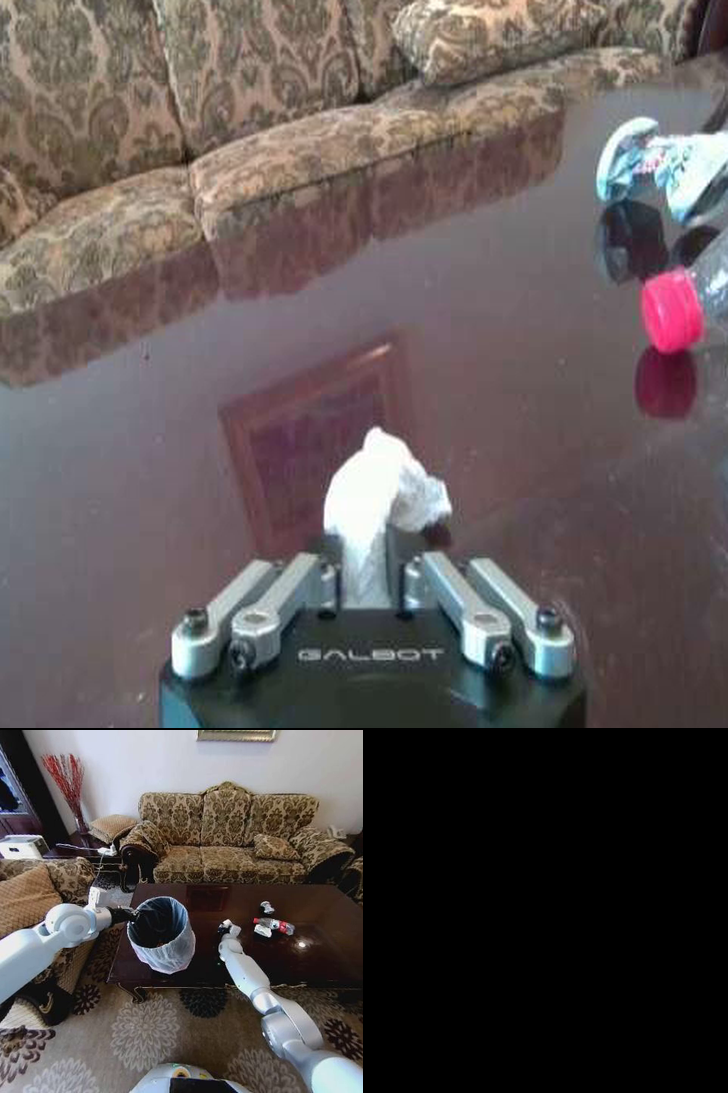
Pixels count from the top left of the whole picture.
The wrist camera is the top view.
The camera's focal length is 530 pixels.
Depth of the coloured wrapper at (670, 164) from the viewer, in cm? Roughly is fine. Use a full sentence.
From the lens, the coloured wrapper at (670, 164) is about 43 cm away.
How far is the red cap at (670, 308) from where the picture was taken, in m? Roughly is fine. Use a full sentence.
The red cap at (670, 308) appears at a camera distance of 0.31 m.
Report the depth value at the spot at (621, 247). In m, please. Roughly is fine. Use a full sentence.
The range from the camera to the spot at (621, 247) is 0.42 m.
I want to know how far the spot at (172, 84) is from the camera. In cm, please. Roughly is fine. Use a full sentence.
From the viewpoint of this photo, the spot at (172, 84) is 143 cm away.
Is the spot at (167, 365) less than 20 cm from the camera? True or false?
False.
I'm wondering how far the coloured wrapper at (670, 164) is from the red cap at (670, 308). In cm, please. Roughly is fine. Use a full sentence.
The straight-line distance between the red cap at (670, 308) and the coloured wrapper at (670, 164) is 17 cm.
